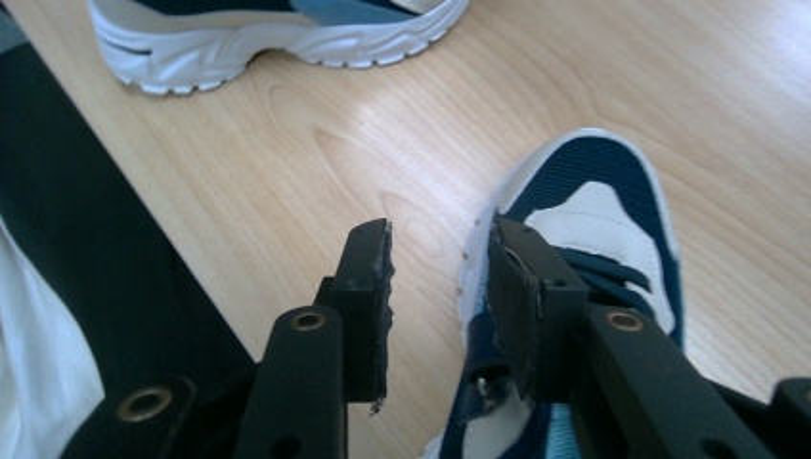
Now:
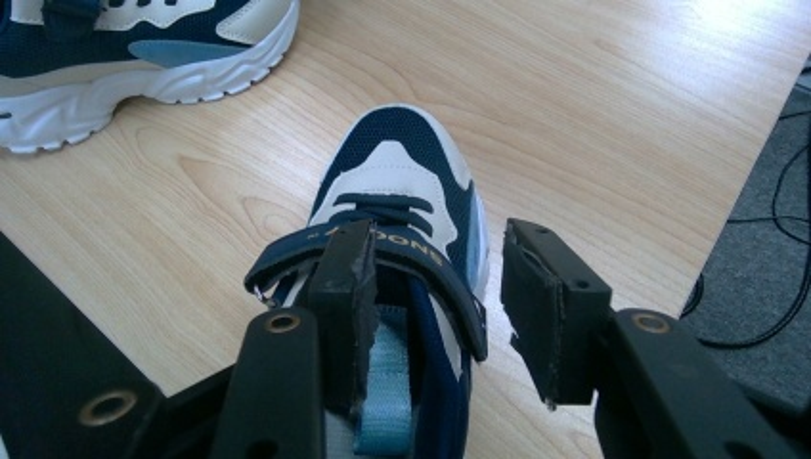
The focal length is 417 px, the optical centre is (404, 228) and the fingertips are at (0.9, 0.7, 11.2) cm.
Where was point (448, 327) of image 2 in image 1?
out of view
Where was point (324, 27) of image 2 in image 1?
[495, 2]
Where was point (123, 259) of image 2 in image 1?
[246, 234]
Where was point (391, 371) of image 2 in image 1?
out of view
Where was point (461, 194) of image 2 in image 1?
[672, 265]
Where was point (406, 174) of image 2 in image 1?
[617, 232]
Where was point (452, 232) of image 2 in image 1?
[668, 317]
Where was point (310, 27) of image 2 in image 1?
out of view
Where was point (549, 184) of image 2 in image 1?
[746, 254]
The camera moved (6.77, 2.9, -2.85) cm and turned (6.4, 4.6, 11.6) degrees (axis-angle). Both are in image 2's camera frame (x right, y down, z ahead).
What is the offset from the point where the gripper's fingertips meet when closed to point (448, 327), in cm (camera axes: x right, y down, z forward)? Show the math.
Match in image 1: out of view, so can't triangulate
Estimated depth ≈ 13.2 cm
Right of the camera = (x - centre x) · depth / focal length = (448 - 404) · 13.2 / 417 = 1.4 cm
Down from the camera = (y - centre y) · depth / focal length = (327 - 228) · 13.2 / 417 = 3.1 cm
From the fingertips = (right, down, depth) - fingertips = (1.4, 3.1, 13.2) - (0.9, 0.7, 11.2) = (0.5, 2.4, 2.0) cm
Between the fingers? no
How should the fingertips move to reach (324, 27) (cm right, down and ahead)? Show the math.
Match in image 1: (495, 2)
Lens distortion: small
Without the rotation = (495, 2) rotated by (-6.4, -4.6, -11.6) degrees = (417, 51)
Parallax in x = 417 - 324 = 93 px
Pixels from centre = 417 - 404 = 13 px
Depth = (focal length · move right - pixels from centre · move ahead) / parallax = (417 · 6.77 - 13 · (-2.85)) / 93 = (2823.09 - (-37.05)) / 93 = 2860.14 / 93 = 30.8 cm
Right of the camera ≈ -6.0 cm
Down from the camera ≈ -15.0 cm
From the fingertips = (right, down, depth) - fingertips = (-6.0, -15.0, 30.8) - (0.9, 0.7, 11.2) = (-6.9, -15.7, 19.6) cm
Between the fingers? no
